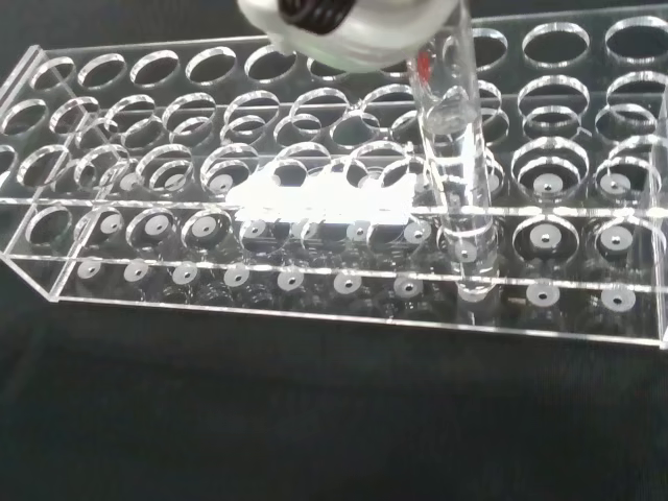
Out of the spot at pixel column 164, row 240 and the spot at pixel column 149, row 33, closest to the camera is the spot at pixel column 164, row 240.
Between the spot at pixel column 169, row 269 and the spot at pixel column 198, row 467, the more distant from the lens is the spot at pixel column 169, row 269.
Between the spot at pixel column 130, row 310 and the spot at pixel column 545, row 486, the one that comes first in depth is the spot at pixel column 545, row 486.
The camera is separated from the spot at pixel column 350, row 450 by 212 millimetres.
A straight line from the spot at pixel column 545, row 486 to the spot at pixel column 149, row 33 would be 328 millimetres long.
